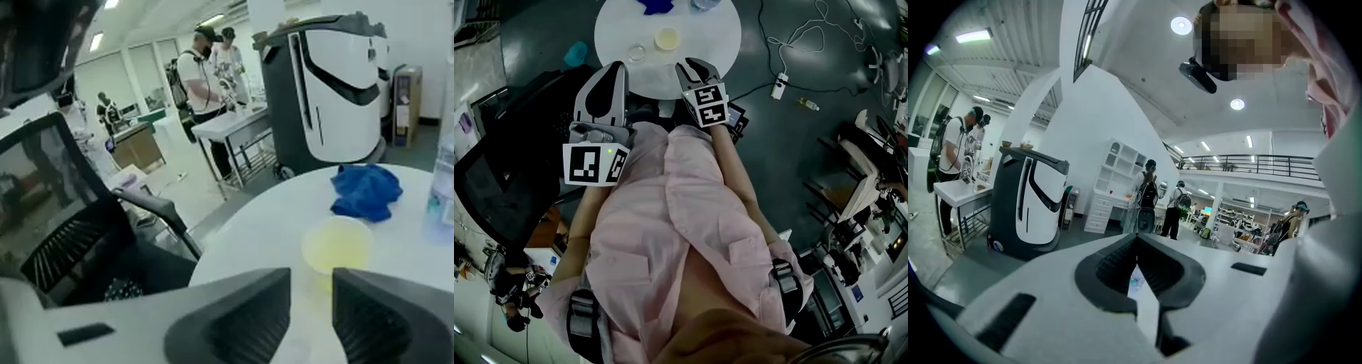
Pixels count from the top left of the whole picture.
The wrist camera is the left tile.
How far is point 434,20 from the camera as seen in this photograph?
2.639 ft

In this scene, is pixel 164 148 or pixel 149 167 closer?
pixel 149 167

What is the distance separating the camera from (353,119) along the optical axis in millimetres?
894

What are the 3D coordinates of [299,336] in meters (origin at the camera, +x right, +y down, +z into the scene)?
(0.061, 0.164, 0.181)

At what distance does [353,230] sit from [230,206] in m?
1.387

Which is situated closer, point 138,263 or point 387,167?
point 387,167

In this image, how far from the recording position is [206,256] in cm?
33.8

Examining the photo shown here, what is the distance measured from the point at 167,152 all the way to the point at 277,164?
285.7 centimetres

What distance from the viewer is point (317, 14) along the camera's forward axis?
11.184 ft

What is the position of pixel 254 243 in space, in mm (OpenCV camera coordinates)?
(39, 96, 321)

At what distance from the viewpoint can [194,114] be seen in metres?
1.963

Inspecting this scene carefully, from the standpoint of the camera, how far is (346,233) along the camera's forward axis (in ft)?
0.602

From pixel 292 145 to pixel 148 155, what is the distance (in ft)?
8.512

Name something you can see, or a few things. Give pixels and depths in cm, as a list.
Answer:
- yellow cup [336,247]: 18.7 cm
- white-and-black machine [330,101]: 90.4 cm
- blue cloth [368,192]: 24.5 cm

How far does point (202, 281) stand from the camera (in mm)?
300

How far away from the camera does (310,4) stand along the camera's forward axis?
3392 millimetres

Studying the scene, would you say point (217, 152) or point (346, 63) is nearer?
point (346, 63)

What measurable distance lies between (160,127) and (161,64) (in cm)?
296.6
